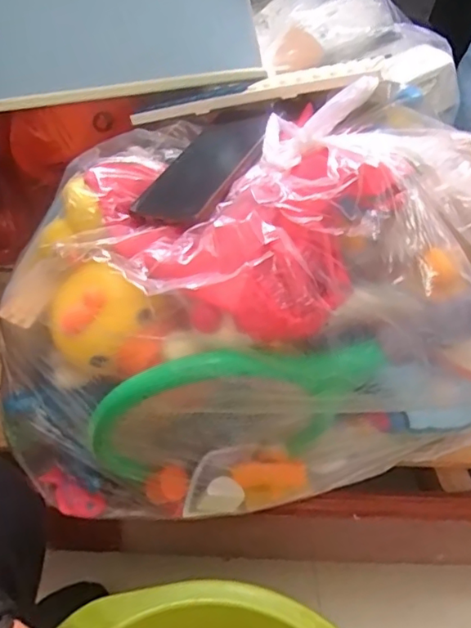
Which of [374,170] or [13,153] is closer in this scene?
[374,170]

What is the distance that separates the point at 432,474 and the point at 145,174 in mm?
461

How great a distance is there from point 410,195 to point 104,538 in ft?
1.679

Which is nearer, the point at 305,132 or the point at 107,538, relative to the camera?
the point at 305,132

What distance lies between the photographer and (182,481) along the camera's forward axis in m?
0.516

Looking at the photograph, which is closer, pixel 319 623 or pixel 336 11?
pixel 319 623

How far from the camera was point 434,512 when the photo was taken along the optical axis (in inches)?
23.95

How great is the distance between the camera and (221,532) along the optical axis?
0.698 m

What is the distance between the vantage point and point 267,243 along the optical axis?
0.374 m

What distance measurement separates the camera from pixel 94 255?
40.2 centimetres

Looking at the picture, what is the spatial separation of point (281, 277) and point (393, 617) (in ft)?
1.964

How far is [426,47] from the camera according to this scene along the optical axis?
0.802m

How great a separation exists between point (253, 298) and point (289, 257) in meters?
0.041

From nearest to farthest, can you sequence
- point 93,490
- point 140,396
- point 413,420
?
1. point 140,396
2. point 413,420
3. point 93,490

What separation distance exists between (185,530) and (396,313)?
40.1cm

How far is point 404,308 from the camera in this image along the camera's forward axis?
43.4cm

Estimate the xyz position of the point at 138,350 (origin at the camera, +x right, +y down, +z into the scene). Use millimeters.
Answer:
(-81, 28, 465)

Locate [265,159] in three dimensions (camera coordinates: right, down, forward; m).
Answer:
(0.023, -0.118, 0.411)

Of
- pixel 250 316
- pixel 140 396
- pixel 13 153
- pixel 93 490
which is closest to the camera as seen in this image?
pixel 250 316

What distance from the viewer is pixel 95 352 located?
46.0cm

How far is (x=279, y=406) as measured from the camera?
43.6 centimetres

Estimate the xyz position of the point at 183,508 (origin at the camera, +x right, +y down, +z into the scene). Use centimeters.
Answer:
(-4.8, 17.2, 53.4)

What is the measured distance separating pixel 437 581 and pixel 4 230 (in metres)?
0.746
